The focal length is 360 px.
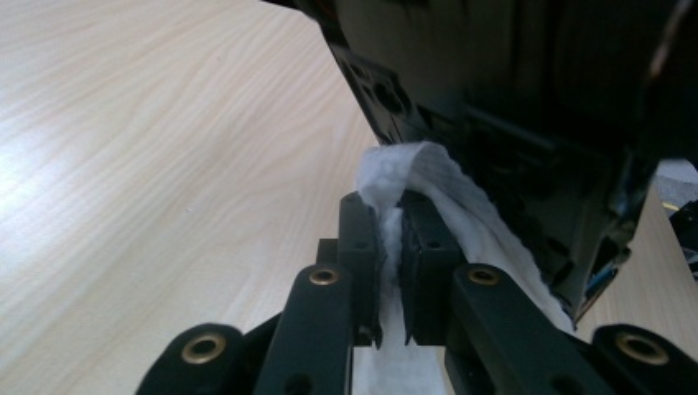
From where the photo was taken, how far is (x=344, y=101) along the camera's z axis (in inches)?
11.31

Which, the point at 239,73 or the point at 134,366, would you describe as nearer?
the point at 134,366

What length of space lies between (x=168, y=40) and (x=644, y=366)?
373 mm

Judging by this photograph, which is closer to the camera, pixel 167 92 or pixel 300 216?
pixel 300 216

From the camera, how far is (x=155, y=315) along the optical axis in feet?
0.500

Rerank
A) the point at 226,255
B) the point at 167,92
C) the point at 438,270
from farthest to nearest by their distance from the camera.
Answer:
the point at 167,92, the point at 226,255, the point at 438,270

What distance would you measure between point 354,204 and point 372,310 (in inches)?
1.21

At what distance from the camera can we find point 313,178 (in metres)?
0.222

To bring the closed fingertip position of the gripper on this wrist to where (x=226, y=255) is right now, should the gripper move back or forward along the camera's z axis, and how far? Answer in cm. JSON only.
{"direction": "forward", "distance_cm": 6.3}

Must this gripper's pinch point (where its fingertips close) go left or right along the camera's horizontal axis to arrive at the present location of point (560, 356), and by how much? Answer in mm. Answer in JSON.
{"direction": "right", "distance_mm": 20}

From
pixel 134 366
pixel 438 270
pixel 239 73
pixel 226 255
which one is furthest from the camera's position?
pixel 239 73

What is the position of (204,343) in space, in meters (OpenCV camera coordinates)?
(-0.024, 0.024, 0.059)

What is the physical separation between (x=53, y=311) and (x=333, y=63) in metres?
0.270

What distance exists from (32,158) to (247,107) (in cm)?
13.0

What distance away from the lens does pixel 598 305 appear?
0.186m

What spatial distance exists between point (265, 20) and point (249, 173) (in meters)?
0.232

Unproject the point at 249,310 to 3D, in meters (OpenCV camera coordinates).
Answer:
(-0.045, 0.050, 0.159)

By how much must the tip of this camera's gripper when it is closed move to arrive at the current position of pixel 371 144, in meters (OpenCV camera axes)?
(0.006, -0.045, 0.139)

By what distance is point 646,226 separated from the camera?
233mm

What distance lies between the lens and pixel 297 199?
0.208 meters

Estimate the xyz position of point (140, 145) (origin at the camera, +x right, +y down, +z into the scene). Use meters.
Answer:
(-0.130, -0.033, 0.221)

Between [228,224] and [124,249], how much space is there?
1.93 inches

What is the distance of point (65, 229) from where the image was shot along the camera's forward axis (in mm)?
174

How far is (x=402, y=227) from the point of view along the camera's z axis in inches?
3.67

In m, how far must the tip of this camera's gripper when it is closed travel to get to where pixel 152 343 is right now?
0.108

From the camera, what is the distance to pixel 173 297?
159 millimetres
